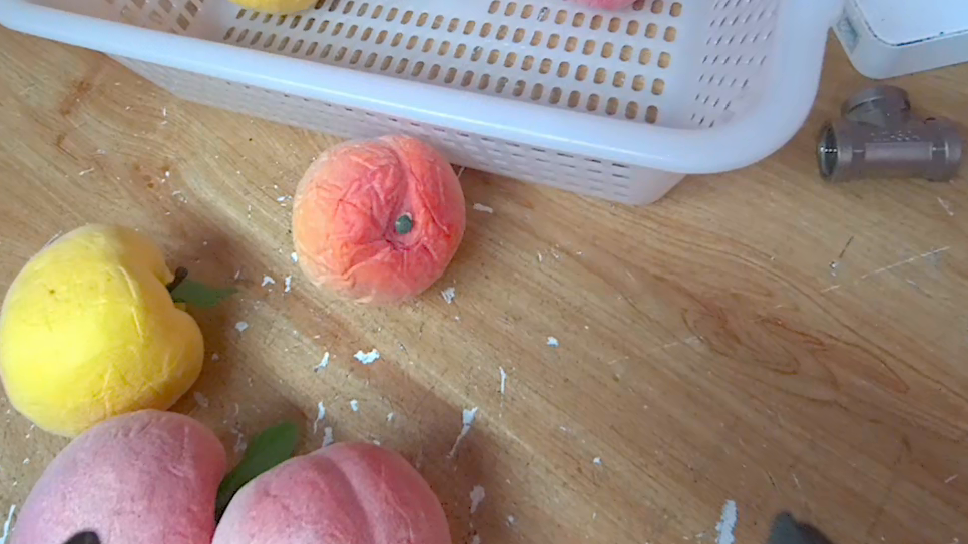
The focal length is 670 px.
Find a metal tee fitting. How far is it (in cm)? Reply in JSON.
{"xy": [889, 138], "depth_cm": 28.0}
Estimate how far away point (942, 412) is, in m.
0.250
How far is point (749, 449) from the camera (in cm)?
25.5
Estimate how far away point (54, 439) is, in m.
0.309
